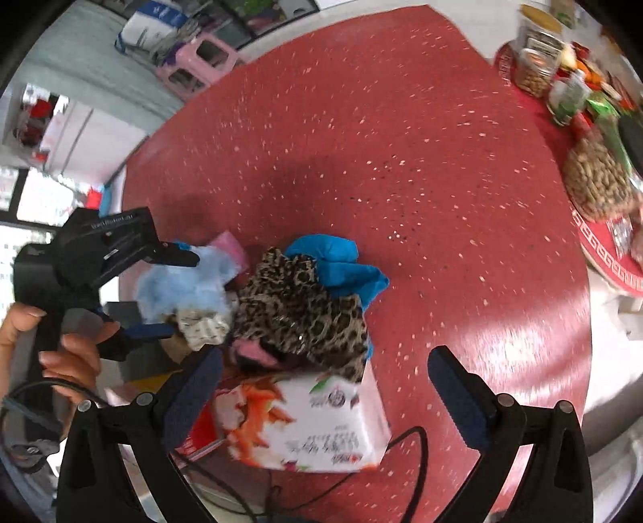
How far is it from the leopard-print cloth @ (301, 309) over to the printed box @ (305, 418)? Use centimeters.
Roughly 8.5 cm
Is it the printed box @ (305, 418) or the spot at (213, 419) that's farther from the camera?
The spot at (213, 419)
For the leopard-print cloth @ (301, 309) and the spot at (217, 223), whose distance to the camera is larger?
The spot at (217, 223)
